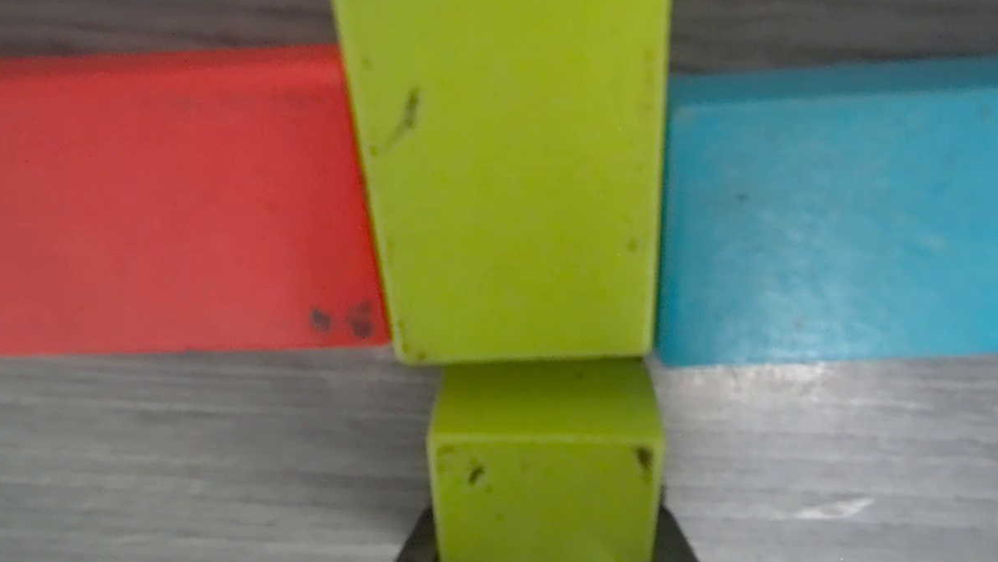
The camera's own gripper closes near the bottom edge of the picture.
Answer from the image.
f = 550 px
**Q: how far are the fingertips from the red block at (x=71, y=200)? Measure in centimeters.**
8.1 cm

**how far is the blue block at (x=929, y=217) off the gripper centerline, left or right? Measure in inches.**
right 1.6 in

